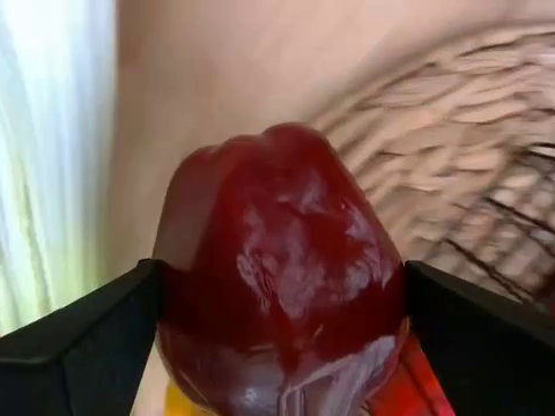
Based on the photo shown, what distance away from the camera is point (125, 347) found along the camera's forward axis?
7.8cm

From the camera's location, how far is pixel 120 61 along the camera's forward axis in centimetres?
13.7

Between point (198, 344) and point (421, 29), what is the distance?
0.156 meters

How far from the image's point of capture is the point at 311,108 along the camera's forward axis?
0.552ft

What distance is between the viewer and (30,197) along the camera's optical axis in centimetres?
11.6

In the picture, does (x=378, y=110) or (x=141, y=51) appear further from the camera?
(x=378, y=110)

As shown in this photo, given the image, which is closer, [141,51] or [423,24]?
[141,51]

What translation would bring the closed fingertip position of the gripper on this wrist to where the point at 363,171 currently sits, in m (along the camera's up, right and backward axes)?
(0.036, 0.037, -0.071)

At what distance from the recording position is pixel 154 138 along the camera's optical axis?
0.154m

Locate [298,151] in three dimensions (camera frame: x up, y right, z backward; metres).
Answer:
(0.014, 0.005, -0.096)

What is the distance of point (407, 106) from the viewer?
6.79 inches

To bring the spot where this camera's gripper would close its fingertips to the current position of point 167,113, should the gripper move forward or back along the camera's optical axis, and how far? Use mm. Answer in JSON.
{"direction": "forward", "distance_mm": 42}

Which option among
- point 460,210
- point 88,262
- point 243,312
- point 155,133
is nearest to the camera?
point 243,312

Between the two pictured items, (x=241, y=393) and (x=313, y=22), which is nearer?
(x=241, y=393)

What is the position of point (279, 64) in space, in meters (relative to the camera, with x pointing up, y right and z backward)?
(0.059, 0.000, -0.155)

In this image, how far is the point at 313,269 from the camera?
0.089m

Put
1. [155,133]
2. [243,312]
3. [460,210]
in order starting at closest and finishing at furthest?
[243,312], [155,133], [460,210]

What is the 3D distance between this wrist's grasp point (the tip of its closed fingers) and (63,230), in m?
0.078

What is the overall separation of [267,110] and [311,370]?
11.0cm

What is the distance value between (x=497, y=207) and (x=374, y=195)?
0.082m

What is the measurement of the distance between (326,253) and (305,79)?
9.6 centimetres

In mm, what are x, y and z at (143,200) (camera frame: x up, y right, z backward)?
(3, -60, -165)

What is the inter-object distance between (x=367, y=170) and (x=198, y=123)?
0.081m

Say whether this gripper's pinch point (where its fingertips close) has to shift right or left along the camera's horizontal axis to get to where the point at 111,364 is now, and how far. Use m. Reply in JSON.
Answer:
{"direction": "left", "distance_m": 0.036}

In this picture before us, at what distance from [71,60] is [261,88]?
0.255ft

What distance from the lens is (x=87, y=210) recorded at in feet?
0.405

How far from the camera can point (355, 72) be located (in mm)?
166
